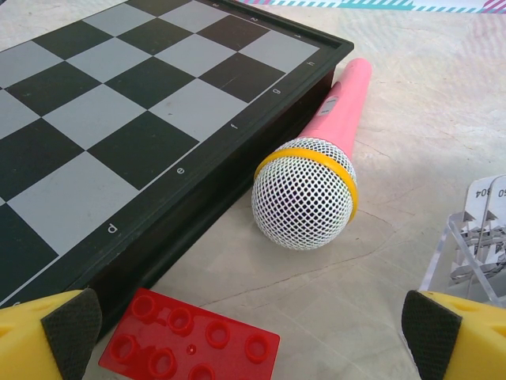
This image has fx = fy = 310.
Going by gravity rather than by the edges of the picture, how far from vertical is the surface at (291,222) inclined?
28°

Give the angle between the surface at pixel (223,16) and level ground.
0°

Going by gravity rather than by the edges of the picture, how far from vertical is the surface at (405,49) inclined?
90°

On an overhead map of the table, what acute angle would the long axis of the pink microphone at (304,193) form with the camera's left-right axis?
59°

